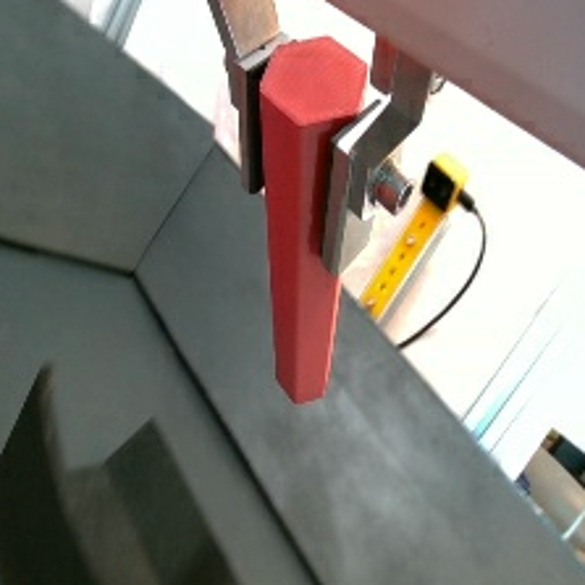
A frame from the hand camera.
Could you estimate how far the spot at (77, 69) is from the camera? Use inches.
It's about 17.2 in away.

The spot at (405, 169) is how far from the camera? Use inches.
I'd say 23.2 in.

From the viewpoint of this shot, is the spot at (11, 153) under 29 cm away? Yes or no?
No.

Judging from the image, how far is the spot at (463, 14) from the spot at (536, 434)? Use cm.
About 51.2 cm.

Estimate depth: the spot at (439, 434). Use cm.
About 43.5 cm from the camera.

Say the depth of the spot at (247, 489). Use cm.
Looks like 38.7 cm.

